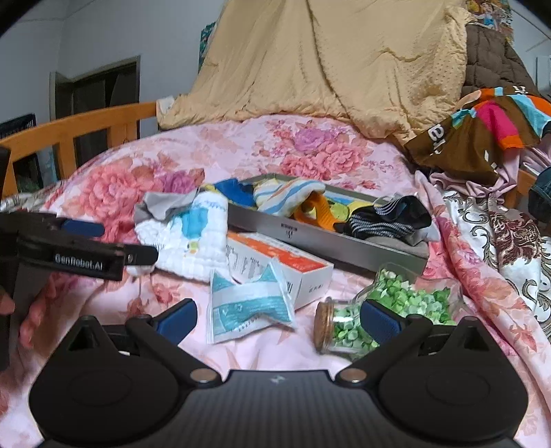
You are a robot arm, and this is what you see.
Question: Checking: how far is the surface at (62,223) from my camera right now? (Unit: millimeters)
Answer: roughly 196 mm

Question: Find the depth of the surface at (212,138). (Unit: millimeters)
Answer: roughly 679 mm

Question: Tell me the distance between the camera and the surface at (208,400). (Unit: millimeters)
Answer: roughly 46 mm

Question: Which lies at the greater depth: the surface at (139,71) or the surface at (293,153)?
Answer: the surface at (139,71)

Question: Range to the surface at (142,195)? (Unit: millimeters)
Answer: roughly 369 mm

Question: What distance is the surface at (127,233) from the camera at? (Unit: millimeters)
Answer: roughly 333 mm

